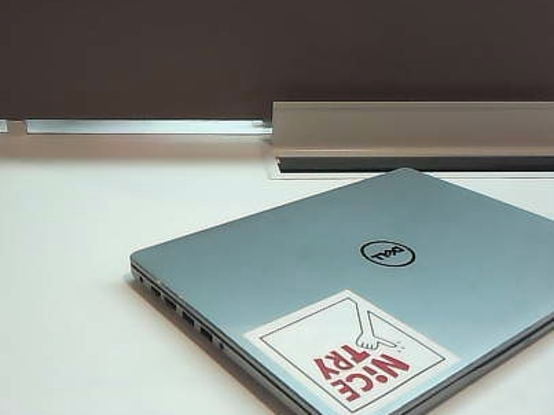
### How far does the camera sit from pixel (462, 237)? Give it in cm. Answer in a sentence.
The distance between the lens and pixel (462, 237) is 51.4 centimeters.

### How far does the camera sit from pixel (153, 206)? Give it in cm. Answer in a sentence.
The distance between the lens and pixel (153, 206) is 58.6 centimeters.

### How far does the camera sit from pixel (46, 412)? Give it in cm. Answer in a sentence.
The distance between the lens and pixel (46, 412) is 33.2 centimeters.

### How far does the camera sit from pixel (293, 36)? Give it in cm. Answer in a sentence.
The distance between the lens and pixel (293, 36) is 74.0 centimeters.

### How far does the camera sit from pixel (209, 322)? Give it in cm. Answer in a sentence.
The distance between the lens and pixel (209, 322) is 38.4 centimeters.

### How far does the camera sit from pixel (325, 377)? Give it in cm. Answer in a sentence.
The distance between the lens and pixel (325, 377) is 34.3 centimeters.

